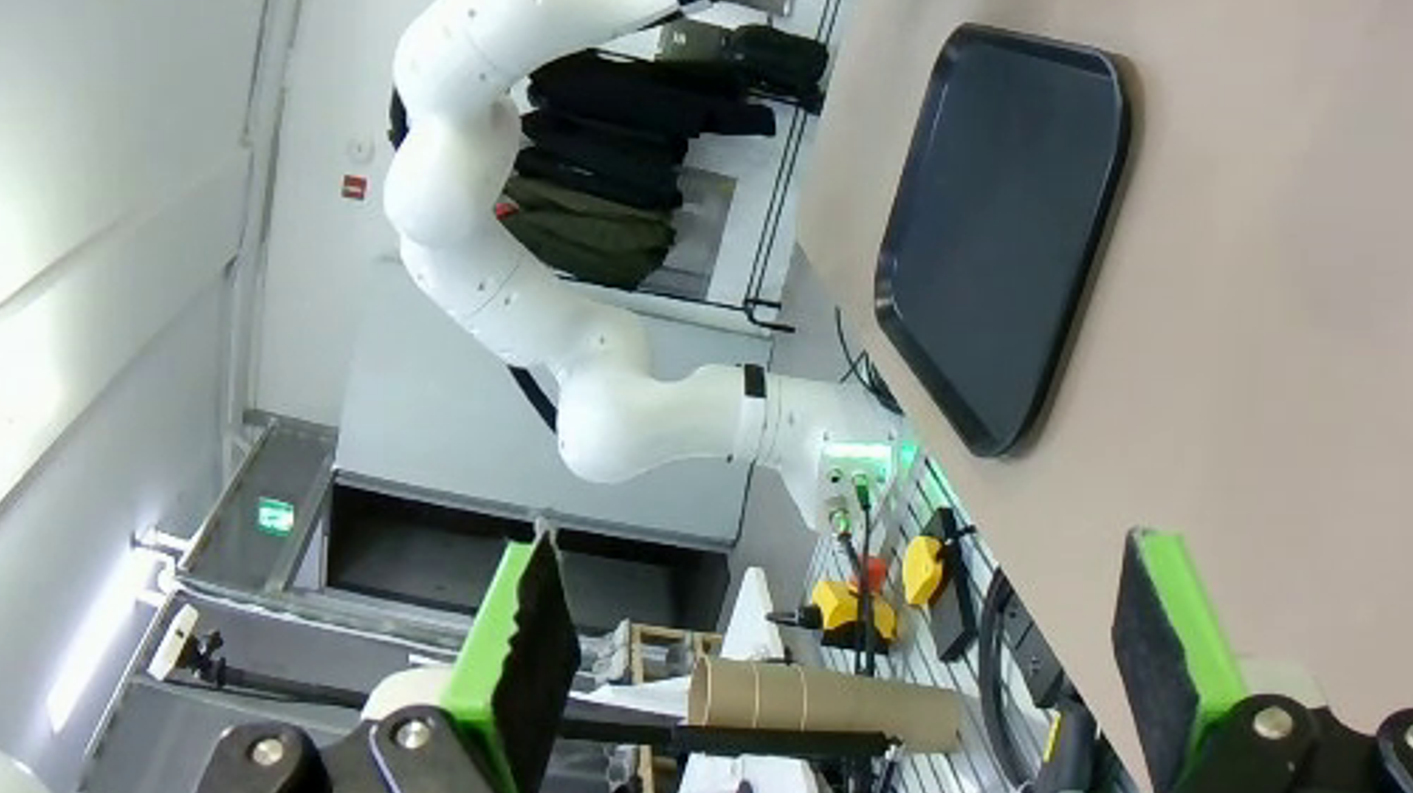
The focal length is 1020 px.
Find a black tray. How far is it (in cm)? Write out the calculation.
Position in the image: (1016, 159)
Edges: (942, 407), (1051, 42)
Size in the image = √((1051 - 942)² + (407 - 42)²) = 381 px
Actual size ≈ 26.4 cm
Distance from the camera = focal length × actual size / size in the image = 1020 × 26.4 / 381 = 70.7 cm
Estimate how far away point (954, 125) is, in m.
0.82
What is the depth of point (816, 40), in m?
4.23
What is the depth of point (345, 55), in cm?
412.8
